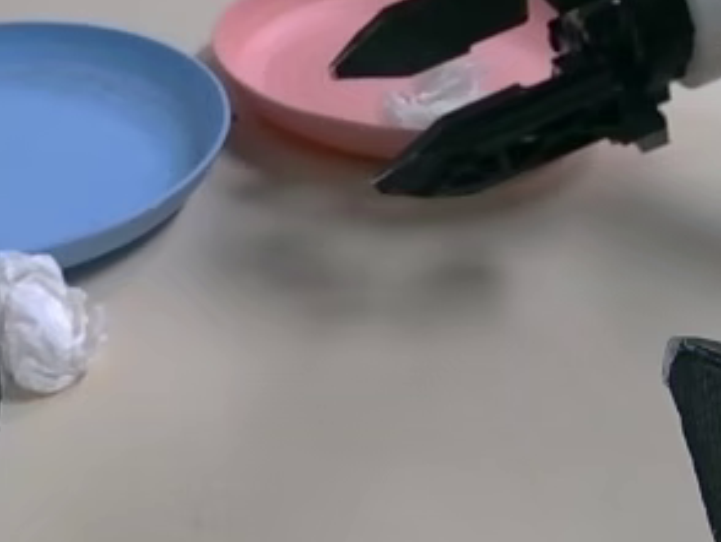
Depth estimate for the small white crumpled scrap at column 435, row 87, please. Answer in a sentence. The depth of the small white crumpled scrap at column 435, row 87 is 40.6 cm.
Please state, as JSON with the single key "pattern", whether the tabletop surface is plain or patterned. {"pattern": "plain"}
Does the surface at column 383, row 386 lie farther from the camera than the surface at column 40, row 84? no
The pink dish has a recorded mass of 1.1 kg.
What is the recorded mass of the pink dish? The recorded mass of the pink dish is 1.1 kg.
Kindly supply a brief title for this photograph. Robotic Gripper Above Two Coloured Dishes
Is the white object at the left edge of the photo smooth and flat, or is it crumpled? The white object at the left edge is crumpled into a ball.
